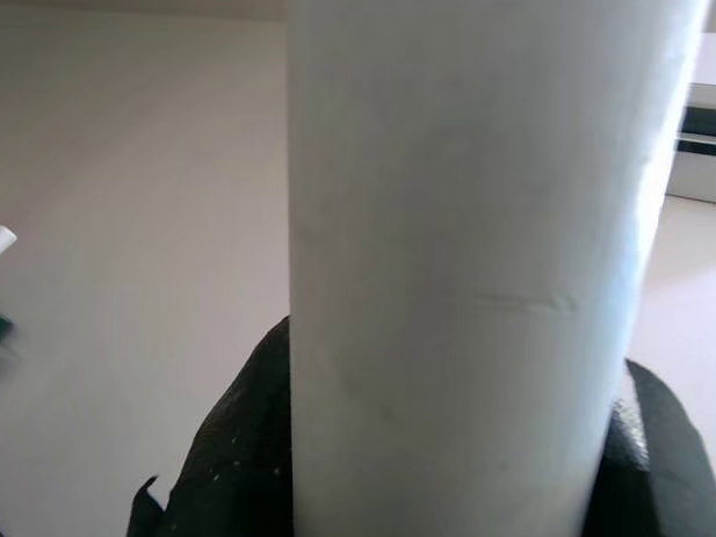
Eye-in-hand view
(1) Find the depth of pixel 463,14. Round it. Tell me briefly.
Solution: 5 cm, roughly.
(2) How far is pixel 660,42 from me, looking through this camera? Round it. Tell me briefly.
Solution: Around 5 cm.
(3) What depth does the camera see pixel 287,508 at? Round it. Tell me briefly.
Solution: Roughly 6 cm.
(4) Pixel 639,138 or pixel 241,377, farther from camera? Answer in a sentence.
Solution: Pixel 241,377 is the more distant one.
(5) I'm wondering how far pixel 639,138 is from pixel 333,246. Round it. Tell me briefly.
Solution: roughly 4 cm
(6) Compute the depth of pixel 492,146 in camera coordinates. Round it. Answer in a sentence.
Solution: The camera is 5 cm from pixel 492,146.
